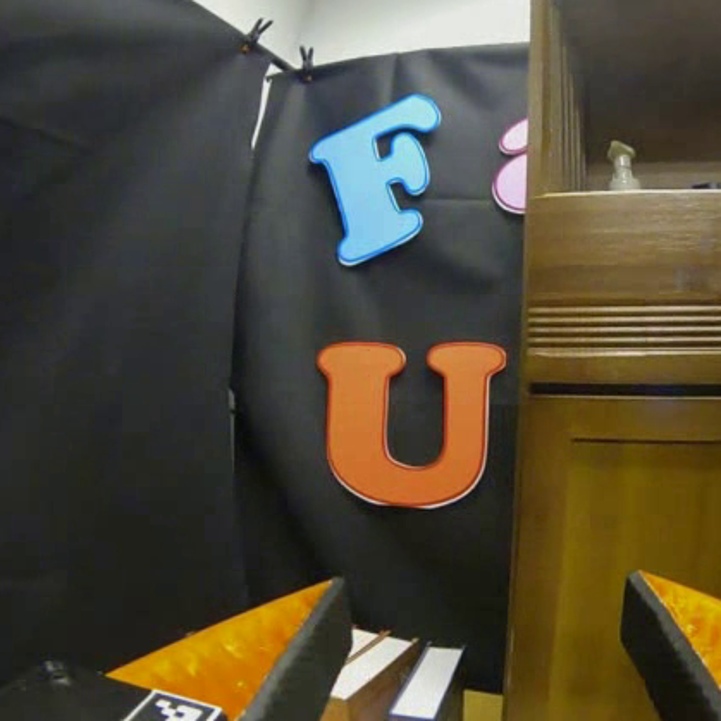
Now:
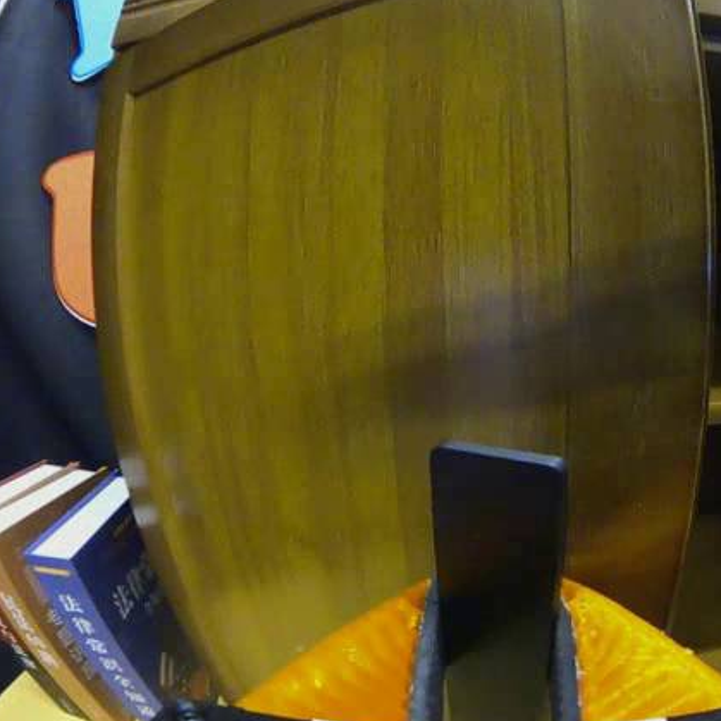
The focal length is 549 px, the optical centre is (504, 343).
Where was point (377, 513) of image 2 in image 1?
out of view
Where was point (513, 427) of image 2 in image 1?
out of view
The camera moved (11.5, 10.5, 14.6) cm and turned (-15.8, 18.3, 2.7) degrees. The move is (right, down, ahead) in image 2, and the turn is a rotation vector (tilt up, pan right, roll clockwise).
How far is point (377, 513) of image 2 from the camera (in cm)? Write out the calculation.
In image 1: out of view, so can't triangulate
Depth ≈ 17.9 cm
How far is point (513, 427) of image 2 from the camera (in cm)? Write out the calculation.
In image 1: out of view, so can't triangulate
Depth ≈ 16.0 cm
